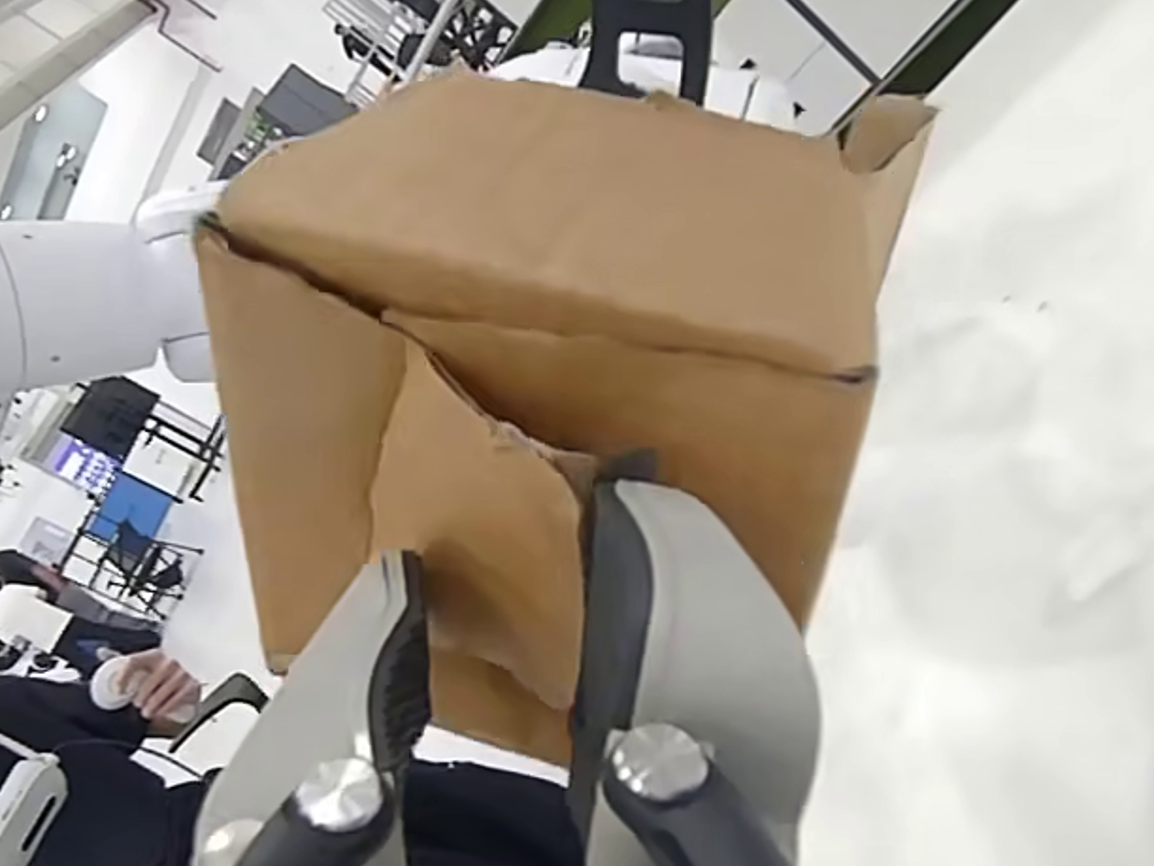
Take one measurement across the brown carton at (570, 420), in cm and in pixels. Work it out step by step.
Physical size ~ 9.0 cm
Edges: (224, 402), (860, 436)
Size in pixels = sqrt((860 - 224)**2 + (436 - 402)**2) = 637 px
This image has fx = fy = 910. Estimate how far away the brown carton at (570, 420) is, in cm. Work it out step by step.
Distance from the camera = focal length * physical size / size in pixels = 910 * 9.0 / 637 = 12.9 cm
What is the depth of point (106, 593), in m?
4.20
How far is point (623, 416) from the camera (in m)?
0.12
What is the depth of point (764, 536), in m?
0.13
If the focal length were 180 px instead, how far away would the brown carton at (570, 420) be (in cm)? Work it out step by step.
Distance from the camera = focal length * physical size / size in pixels = 180 * 9.0 / 637 = 2.5 cm
